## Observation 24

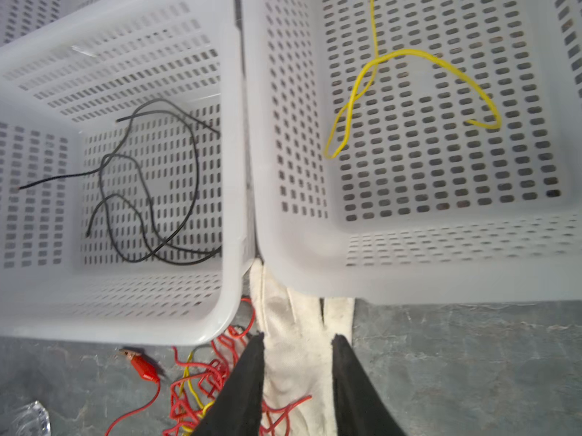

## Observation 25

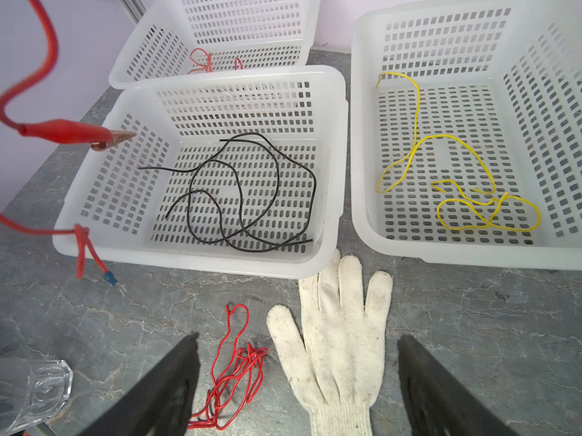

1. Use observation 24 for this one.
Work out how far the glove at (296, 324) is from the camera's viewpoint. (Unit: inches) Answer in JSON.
{"result_in": 9.4}
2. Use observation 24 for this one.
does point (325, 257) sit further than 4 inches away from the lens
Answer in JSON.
{"result": true}
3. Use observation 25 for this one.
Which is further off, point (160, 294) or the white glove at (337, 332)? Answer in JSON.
{"result": "point (160, 294)"}
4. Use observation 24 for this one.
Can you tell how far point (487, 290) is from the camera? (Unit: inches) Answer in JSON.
{"result_in": 4.5}
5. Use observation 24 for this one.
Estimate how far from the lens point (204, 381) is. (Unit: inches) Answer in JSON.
{"result_in": 10.7}
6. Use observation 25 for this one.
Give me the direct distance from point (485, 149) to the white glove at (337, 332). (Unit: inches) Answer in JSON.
{"result_in": 12.4}
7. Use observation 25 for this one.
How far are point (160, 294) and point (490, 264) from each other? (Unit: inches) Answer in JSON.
{"result_in": 15.7}
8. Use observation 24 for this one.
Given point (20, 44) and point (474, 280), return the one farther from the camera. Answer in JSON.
{"result": "point (20, 44)"}
